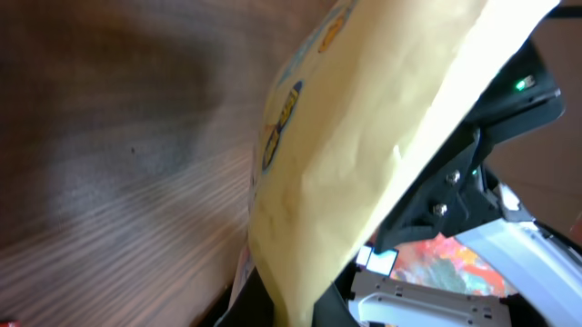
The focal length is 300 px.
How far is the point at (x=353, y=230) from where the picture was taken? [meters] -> That's 0.07 meters.
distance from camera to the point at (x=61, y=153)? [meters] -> Depth: 0.14 meters.
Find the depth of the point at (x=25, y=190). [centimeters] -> Looks like 13 centimeters.
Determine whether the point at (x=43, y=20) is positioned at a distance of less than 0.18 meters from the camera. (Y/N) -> Y
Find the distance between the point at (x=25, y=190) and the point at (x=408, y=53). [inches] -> I get 7 inches.
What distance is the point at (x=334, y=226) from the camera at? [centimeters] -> The point at (x=334, y=226) sits about 7 centimeters away.
